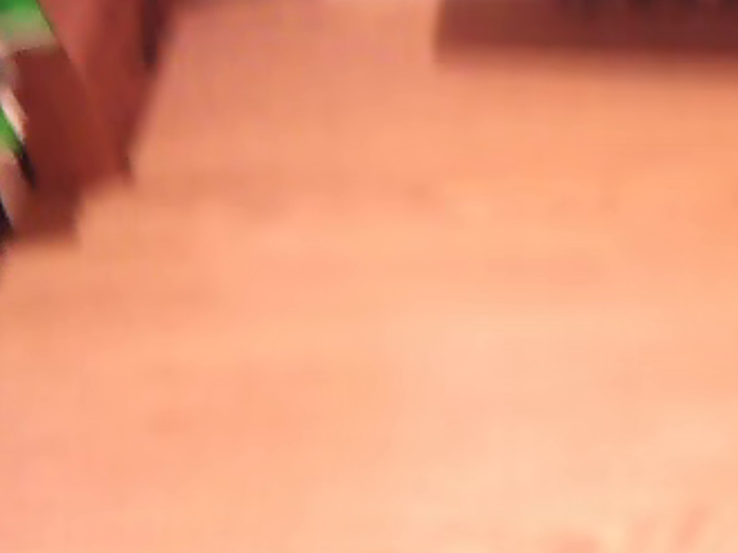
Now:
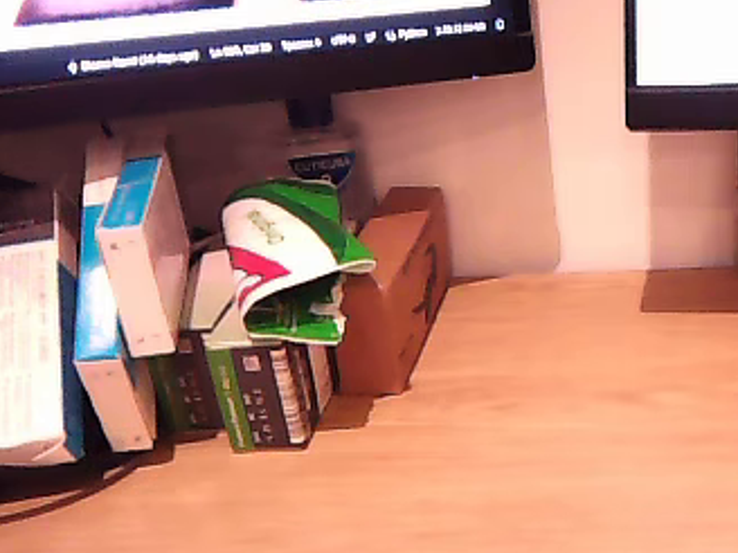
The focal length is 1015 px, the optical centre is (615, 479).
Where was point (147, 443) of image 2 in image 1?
out of view
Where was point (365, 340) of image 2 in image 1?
[59, 124]
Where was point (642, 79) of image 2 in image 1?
out of view
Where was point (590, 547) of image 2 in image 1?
[375, 435]
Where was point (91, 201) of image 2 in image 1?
out of view
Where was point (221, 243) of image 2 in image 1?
out of view
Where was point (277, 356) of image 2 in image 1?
out of view
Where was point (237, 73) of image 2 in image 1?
out of view
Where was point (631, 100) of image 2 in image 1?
out of view
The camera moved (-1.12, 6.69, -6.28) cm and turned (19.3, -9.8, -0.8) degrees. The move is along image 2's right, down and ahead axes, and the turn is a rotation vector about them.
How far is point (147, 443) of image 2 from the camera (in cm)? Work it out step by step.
Match in image 1: out of view, so can't triangulate
Depth by eye ~ 42.5 cm
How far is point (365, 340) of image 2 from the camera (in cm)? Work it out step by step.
Match in image 1: (59, 124)
Lens distortion: small
Corrected for the turn = (59, 124) rotated by (-19.3, 9.8, 0.8) degrees = (293, 486)
Shift in y = 486 - 340 = 146 px
Pixels from centre = 486 - 479 = 7 px
Depth = (focal length * move down - pixels from centre * move ahead) / shift = (1015 * 6.69 - 7 * (-6.28)) / 146 = (6790.35 - (-43.96)) / 146 = 6834.31 / 146 = 46.8 cm
